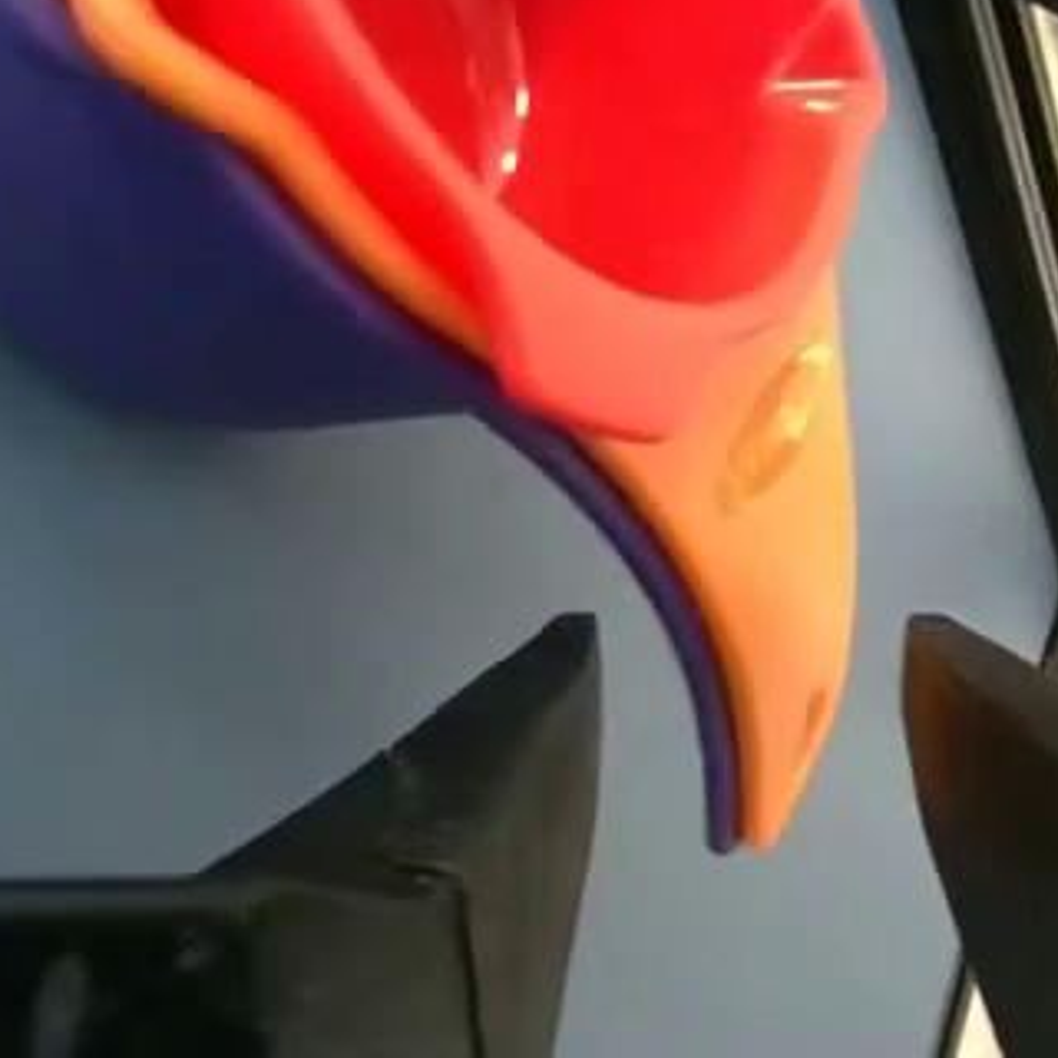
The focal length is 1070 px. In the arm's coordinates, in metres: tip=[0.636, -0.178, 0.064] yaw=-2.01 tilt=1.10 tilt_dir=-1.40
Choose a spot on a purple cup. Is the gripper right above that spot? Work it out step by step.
Purple cup: at (100, 226)
Spot straight below the gripper: (756, 659)
Gap right in the image ≈ -0.060 m
Gap up in the image ≈ 0.029 m
Image right, in the arm's axes = (cos(yaw), sin(yaw)) = (cos(-2.01), sin(-2.01)) = (-0.425, -0.905)
Image up, in the arm's axes = (-sin(yaw), cos(yaw)) = (0.905, -0.425)
Move = gap right * image right + gap up * image up = -0.060 * (-0.425, -0.905) + 0.029 * (0.905, -0.425) = (0.052, 0.042) m
New position = tip + move = (0.636, -0.178) + (0.052, 0.042) = (0.688, -0.136) m
Distance to move = sqrt(0.052^2 + 0.042^2) = 0.067 m
Lined up (within 0.02 m)? 0.067 >= 0.02, so no
